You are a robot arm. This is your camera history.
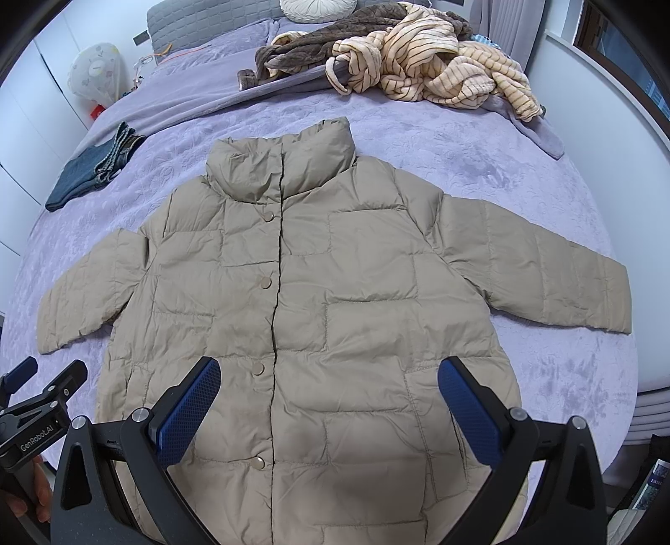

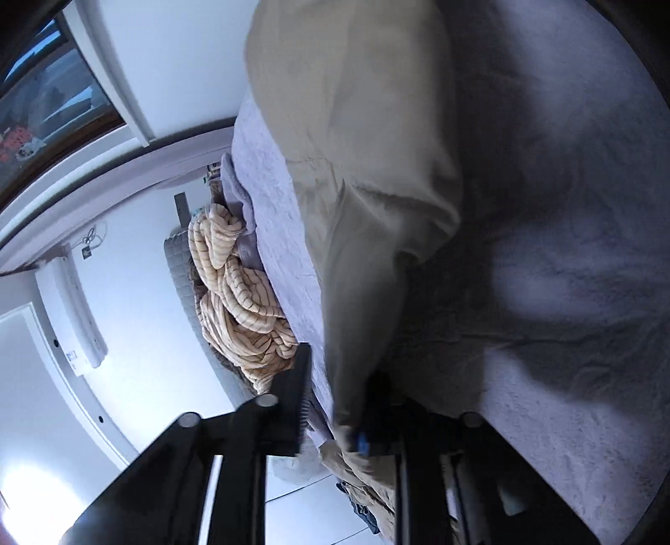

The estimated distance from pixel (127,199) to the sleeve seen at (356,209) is 187.5 cm.
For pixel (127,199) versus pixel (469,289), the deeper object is pixel (127,199).
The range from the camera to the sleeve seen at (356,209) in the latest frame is 8.6 cm.
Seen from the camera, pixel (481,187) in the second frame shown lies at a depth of 7.1 cm.
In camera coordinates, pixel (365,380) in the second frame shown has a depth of 8.7 cm.
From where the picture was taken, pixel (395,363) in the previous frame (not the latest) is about 24.5 cm away.
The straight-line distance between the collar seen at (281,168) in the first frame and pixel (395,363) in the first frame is 29.4 cm.
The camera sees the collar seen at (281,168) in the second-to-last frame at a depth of 33.5 cm.
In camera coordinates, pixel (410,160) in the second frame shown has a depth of 6.4 cm.
